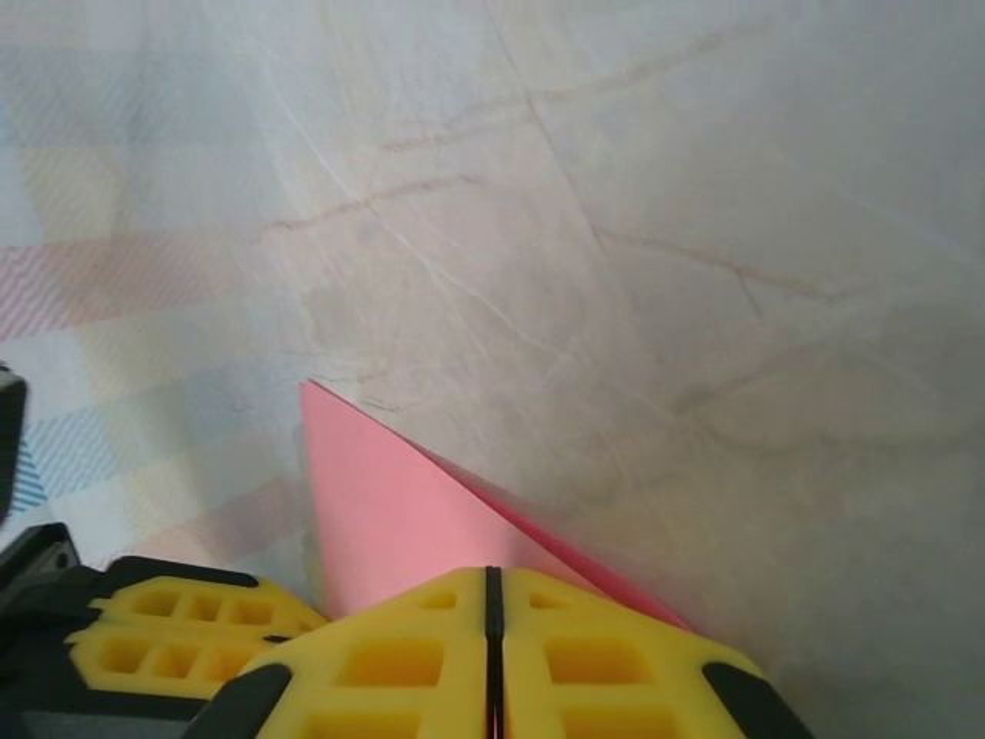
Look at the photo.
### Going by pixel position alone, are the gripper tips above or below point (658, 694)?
above

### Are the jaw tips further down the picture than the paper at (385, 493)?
yes

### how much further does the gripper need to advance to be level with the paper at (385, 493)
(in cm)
3.1

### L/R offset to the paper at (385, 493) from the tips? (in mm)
22 to the left

